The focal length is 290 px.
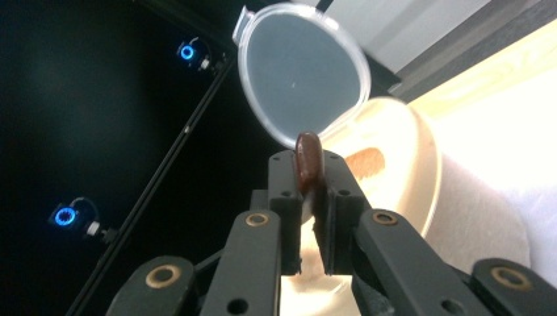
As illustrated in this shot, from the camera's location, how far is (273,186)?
0.086 meters

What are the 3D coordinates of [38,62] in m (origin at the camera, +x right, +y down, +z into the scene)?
(-0.915, -0.363, 1.084)

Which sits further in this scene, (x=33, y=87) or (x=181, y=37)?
(x=181, y=37)

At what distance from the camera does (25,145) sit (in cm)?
101.0

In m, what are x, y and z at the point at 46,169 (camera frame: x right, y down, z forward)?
(-0.838, 0.042, 1.025)

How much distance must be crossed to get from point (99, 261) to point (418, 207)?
1.184m

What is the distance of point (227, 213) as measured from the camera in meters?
1.284

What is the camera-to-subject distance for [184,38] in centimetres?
141.2

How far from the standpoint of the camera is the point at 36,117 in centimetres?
104.2

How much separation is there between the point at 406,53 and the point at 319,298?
6.782 ft

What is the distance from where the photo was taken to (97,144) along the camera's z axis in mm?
1119

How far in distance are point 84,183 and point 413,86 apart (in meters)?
1.870

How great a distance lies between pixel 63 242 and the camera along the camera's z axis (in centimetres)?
100.4

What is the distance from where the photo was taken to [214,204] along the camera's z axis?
126.7cm

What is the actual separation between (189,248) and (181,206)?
17.6cm

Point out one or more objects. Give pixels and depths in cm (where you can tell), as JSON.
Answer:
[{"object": "clear lid", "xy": [302, 73]}, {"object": "spoon handle", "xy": [309, 163], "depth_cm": 8.9}]

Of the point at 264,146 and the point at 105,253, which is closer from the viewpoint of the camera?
the point at 105,253

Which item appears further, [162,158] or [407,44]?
[407,44]
